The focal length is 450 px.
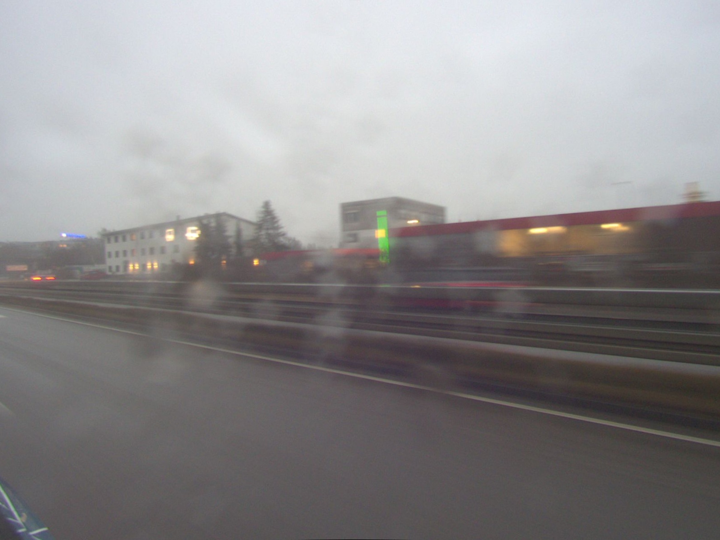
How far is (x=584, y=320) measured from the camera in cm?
603

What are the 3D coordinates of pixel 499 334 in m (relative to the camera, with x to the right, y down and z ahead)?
(1.87, 0.84, 6.06)

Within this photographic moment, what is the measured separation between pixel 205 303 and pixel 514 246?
54.9ft

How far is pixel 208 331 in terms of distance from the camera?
35.7ft

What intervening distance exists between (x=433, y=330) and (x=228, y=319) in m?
6.60

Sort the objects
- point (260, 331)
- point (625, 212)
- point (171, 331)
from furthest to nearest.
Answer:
1. point (625, 212)
2. point (171, 331)
3. point (260, 331)

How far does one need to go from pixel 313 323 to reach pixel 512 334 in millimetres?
3780

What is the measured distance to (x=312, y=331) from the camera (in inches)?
380

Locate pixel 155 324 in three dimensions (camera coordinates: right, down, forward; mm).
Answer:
(-5601, 1446, 12255)

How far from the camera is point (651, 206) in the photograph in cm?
3352

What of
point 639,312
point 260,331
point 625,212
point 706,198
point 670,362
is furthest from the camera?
point 625,212

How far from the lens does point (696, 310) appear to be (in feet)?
15.7

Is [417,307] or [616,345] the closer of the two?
[616,345]

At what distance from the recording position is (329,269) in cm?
2998

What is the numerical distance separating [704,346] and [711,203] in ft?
113

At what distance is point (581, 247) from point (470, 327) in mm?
15247

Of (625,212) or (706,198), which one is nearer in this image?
(706,198)

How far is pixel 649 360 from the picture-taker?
5005 millimetres

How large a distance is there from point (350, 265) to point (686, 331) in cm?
2391

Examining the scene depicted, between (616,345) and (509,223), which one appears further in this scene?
(509,223)

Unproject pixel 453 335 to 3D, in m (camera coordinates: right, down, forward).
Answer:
(1.33, 0.90, 6.39)

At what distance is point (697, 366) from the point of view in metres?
4.63

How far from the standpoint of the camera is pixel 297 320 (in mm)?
8660
